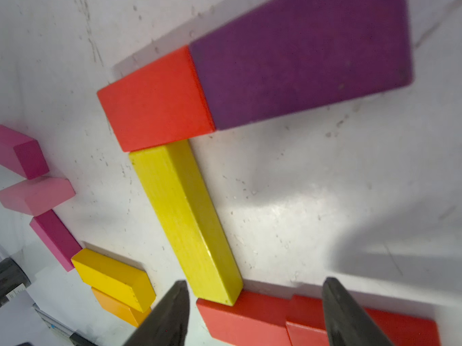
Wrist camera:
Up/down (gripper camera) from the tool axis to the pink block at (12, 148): up
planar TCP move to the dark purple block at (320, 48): 16 millimeters to the right and 86 millimeters up
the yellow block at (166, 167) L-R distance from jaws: 40 millimeters to the left
